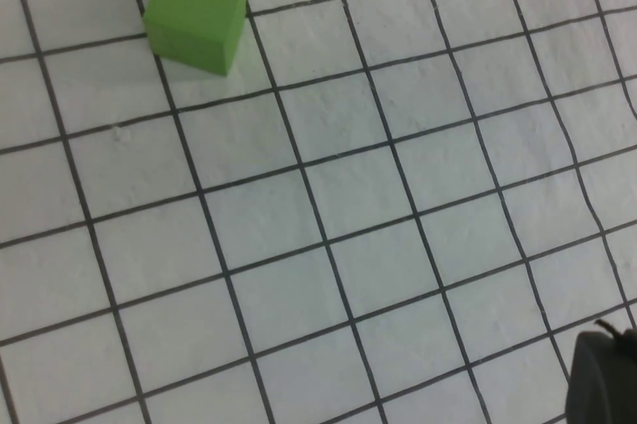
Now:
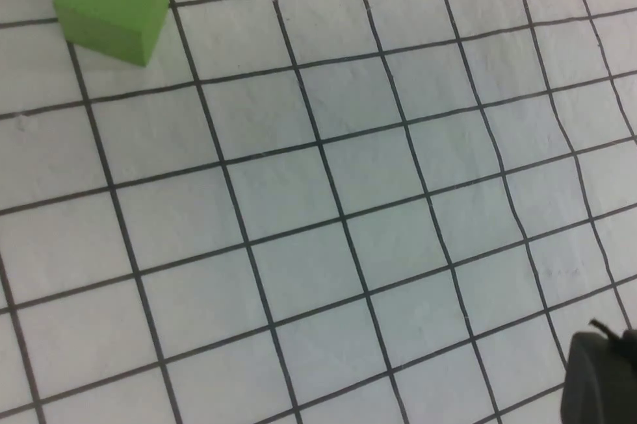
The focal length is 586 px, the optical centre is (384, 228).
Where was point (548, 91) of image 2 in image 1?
[621, 79]
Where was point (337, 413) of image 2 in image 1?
[417, 406]
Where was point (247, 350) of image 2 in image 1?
[330, 345]
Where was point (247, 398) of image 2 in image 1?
[331, 391]
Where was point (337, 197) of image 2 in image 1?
[409, 195]
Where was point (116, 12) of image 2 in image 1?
[201, 25]
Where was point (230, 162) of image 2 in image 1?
[308, 164]
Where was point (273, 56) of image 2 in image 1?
[345, 60]
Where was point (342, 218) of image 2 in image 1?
[415, 215]
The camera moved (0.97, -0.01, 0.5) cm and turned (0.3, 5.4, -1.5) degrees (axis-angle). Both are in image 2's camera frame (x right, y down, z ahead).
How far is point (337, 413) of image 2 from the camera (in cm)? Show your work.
Same point in image 1: (417, 406)
Lens distortion: small
Corrected for the turn = (417, 406) rotated by (-0.3, -5.4, 1.5) degrees = (357, 409)
Shift in x = 357 − 337 = 20 px
Pixels from centre = 357 − 384 = -27 px
Depth = (focal length × move right − pixels from centre × move ahead) ÷ shift = (586 × 0.97 − (-27) × 0.5) ÷ 20 = (568.42 − (-13.5)) ÷ 20 = 581.92 ÷ 20 = 29.1 cm
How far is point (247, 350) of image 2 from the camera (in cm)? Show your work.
Same point in image 1: (330, 345)
Lens distortion: small
Corrected for the turn = (330, 345) rotated by (-0.3, -5.4, 1.5) degrees = (270, 348)
Shift in x = 270 − 247 = 23 px
Pixels from centre = 270 − 384 = -114 px
Depth = (focal length × move right − pixels from centre × move ahead) ÷ shift = (586 × 0.97 − (-114) × 0.5) ÷ 23 = (568.42 − (-57)) ÷ 23 = 625.42 ÷ 23 = 27.2 cm
